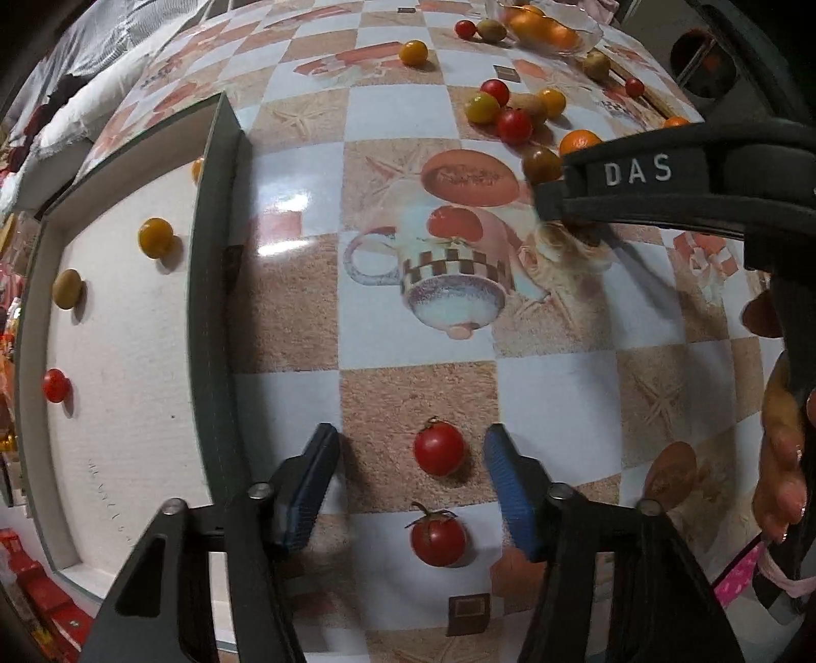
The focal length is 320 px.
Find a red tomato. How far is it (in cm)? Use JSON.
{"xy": [440, 447], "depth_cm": 11.0}
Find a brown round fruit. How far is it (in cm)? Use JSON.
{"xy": [539, 164], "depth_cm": 13.4}
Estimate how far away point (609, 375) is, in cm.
13.3
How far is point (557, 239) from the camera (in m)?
0.143
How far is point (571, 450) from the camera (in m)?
0.126
